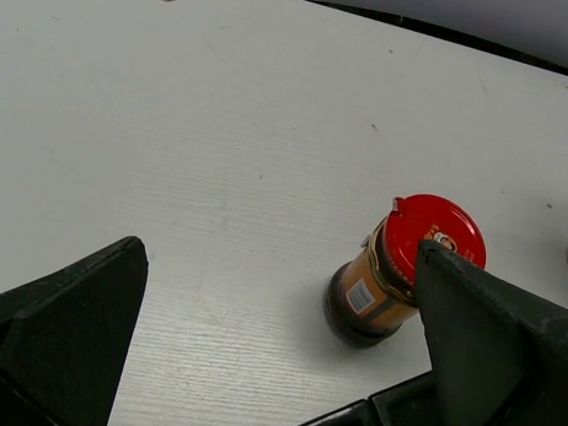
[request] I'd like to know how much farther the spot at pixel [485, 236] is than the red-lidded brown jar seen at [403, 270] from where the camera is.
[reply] Close to 189 mm.
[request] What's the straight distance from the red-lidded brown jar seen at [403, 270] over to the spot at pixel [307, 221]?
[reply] 162 mm or so.
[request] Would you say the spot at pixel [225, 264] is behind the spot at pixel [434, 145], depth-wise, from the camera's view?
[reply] No.
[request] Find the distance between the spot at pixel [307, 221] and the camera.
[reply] 430 mm from the camera.
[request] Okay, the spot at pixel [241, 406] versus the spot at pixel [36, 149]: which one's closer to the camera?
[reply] I'd say the spot at pixel [241, 406].
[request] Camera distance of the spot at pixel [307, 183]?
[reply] The depth is 448 mm.
